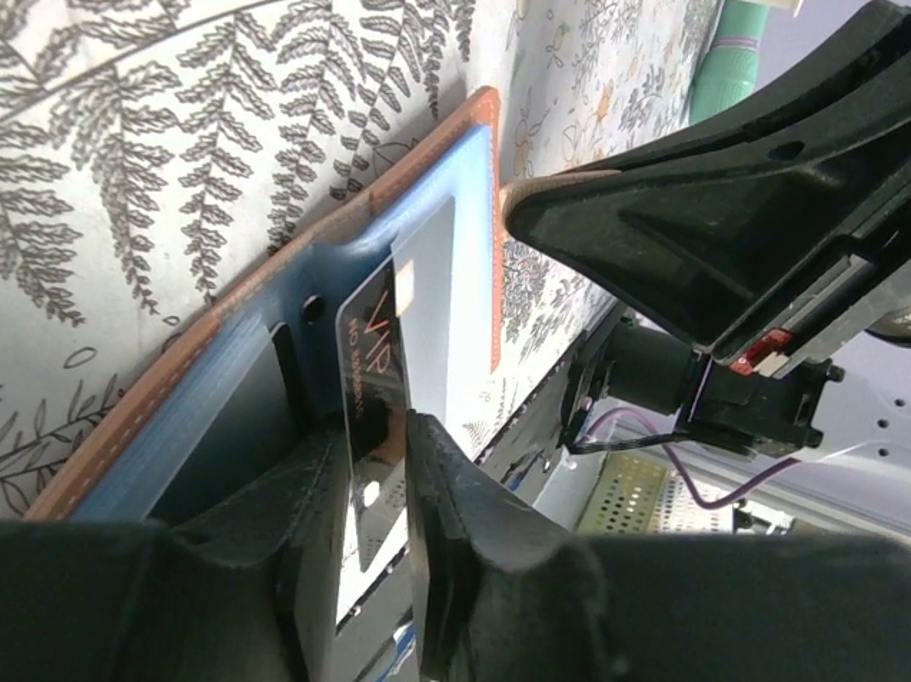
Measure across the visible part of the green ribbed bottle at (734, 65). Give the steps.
Actual size ≈ 4.0 cm
Edge pixels: (704, 59), (756, 70)
Apparent size = sqrt((756 - 704)^2 + (70 - 59)^2) = 53 px
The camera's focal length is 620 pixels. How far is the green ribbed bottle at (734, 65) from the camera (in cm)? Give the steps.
Depth = focal length * actual size / apparent size = 620 * 4.0 / 53 = 46.8 cm
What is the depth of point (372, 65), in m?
0.125
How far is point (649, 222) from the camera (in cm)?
19.2
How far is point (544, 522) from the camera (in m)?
0.082
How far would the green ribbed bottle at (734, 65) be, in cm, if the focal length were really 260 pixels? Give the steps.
Depth = focal length * actual size / apparent size = 260 * 4.0 / 53 = 19.6 cm
